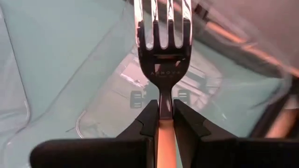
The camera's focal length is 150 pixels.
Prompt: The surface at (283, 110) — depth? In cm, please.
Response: Around 21.3 centimetres

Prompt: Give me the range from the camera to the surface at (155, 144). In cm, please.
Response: Around 7.5 centimetres

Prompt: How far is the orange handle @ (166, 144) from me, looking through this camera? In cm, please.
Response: Around 9.5 centimetres

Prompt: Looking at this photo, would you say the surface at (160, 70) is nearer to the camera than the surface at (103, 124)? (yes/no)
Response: Yes

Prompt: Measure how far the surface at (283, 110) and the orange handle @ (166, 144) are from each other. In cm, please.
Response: Around 21.5 centimetres

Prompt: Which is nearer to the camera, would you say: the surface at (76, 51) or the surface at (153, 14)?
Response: The surface at (153, 14)

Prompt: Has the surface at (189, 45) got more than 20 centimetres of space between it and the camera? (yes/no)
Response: No

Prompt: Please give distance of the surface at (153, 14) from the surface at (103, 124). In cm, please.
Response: Around 20.9 centimetres

